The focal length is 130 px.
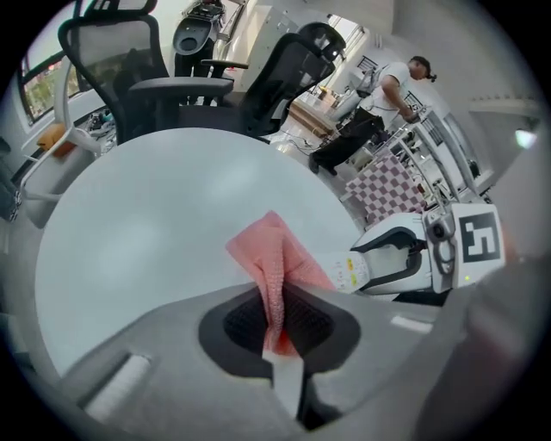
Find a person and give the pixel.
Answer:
[398, 83]

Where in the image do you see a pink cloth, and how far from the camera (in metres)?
(277, 266), 0.092 metres

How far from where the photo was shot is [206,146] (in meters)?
0.16

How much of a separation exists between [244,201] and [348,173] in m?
2.35

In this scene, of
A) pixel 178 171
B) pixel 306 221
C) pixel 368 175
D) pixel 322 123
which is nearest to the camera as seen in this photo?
pixel 178 171

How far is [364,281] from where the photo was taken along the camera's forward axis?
14.4 centimetres

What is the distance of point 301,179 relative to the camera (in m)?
0.22

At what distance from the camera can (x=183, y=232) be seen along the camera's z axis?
110mm

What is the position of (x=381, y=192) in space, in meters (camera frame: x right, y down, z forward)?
(1.017, -0.240, 1.023)

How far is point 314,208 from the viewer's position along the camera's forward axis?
200mm

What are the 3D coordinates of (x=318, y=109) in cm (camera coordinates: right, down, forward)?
(102.5, -250.6, 242.4)

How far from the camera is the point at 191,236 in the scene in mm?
112

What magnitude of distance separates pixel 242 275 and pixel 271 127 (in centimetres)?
104.9

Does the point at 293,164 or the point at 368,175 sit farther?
the point at 368,175

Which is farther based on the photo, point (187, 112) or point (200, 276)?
point (187, 112)

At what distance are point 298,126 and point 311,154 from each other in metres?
0.98

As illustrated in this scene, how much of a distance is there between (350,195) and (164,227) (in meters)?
1.45

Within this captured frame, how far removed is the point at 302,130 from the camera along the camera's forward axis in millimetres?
2120

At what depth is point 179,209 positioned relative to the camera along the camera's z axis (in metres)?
0.12
